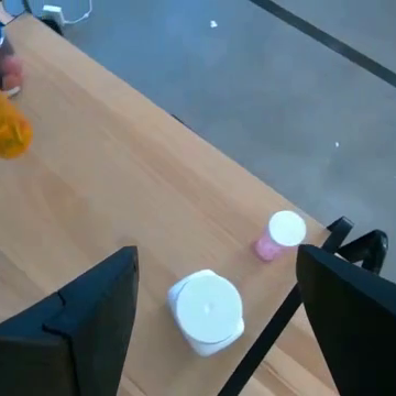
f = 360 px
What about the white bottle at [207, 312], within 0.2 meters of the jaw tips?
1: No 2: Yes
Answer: 2
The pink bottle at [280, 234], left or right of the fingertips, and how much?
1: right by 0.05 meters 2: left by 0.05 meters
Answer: 1
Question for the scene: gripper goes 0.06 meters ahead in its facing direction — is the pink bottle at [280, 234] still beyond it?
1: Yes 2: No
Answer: 1
